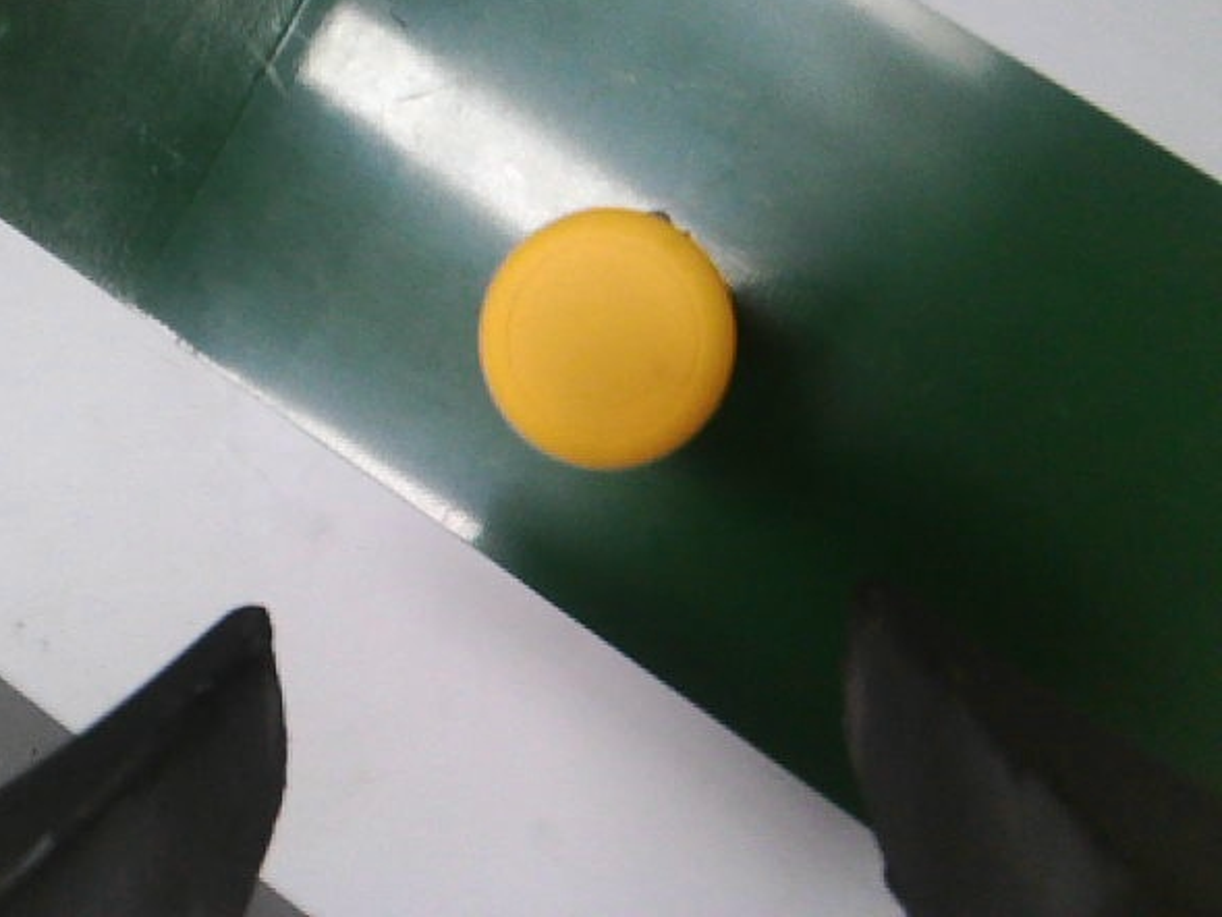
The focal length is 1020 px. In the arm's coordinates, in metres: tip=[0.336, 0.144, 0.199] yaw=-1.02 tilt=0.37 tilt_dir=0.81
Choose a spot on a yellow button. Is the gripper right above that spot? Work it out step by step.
Yellow button: pixel (606, 316)
Spot straight below the gripper: (622, 536)
Gap right in the image ≈ 0.003 m
Gap up in the image ≈ 0.043 m
Image right, in the arm's axes = (cos(yaw), sin(yaw)) = (cos(-1.02), sin(-1.02)) = (0.523, -0.852)
Image up, in the arm's axes = (-sin(yaw), cos(yaw)) = (0.852, 0.523)
Move = gap right × image right + gap up × image up = 0.003 × (0.523, -0.852) + 0.043 × (0.852, 0.523) = (0.038, 0.020) m
New position = tip + move = (0.336, 0.144) + (0.038, 0.020) = (0.374, 0.164) m
Distance to move = √(0.038² + 0.020²) = 0.043 m
Lined up (within 0.02 m)? 0.043 ≥ 0.02, so no
